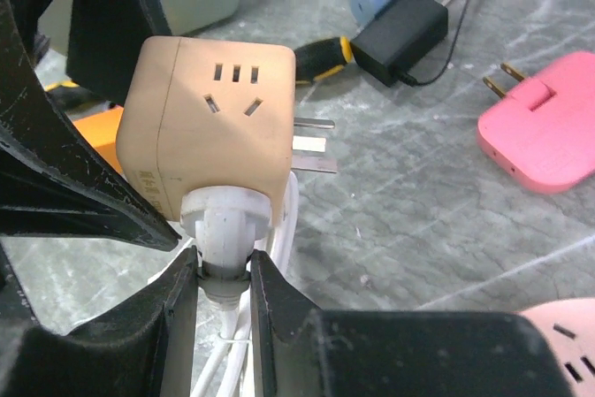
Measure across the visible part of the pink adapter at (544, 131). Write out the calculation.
Real size ≈ 6.7 cm
Edge pixels: (544, 69), (544, 193)
Apparent size = 193 − 69 = 124 px
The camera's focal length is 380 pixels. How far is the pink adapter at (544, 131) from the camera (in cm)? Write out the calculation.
Depth = focal length × real size / apparent size = 380 × 6.7 / 124 = 20.5 cm
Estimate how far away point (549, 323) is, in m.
0.16
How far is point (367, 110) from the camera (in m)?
0.26
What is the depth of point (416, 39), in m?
0.23
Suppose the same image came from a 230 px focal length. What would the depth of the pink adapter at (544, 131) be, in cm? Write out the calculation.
Depth = focal length × real size / apparent size = 230 × 6.7 / 124 = 12.4 cm
